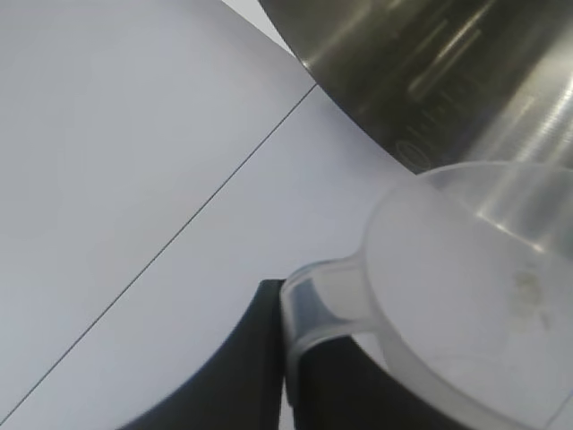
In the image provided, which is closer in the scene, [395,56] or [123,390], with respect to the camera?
[395,56]

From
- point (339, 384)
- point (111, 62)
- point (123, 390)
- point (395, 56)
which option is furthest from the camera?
point (111, 62)

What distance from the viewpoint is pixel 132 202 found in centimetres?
50.4

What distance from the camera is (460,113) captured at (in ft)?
0.698

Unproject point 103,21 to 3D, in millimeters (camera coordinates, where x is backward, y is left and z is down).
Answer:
(-575, 233, -224)

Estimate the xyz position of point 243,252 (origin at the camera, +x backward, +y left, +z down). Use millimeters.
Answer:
(-478, 50, 51)

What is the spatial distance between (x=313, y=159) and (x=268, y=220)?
0.085m

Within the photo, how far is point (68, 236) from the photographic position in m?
0.496

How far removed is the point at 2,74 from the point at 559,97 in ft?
1.945

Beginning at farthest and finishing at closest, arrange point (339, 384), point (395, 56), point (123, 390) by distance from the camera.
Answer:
point (123, 390), point (395, 56), point (339, 384)

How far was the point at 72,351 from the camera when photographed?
467mm

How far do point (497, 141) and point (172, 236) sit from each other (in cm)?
36.3

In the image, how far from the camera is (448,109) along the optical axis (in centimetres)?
21.5

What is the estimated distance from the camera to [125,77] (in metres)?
0.550

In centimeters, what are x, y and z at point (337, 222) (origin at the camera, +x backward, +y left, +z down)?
(-48.4, -4.8, 2.0)

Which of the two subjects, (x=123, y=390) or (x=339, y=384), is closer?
(x=339, y=384)

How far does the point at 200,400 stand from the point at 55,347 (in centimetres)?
47.4

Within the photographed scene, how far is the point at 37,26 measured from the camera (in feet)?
1.891

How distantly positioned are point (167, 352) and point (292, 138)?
258 millimetres

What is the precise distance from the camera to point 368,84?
0.218m

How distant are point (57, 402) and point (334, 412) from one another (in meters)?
0.486

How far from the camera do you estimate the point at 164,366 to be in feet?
1.487
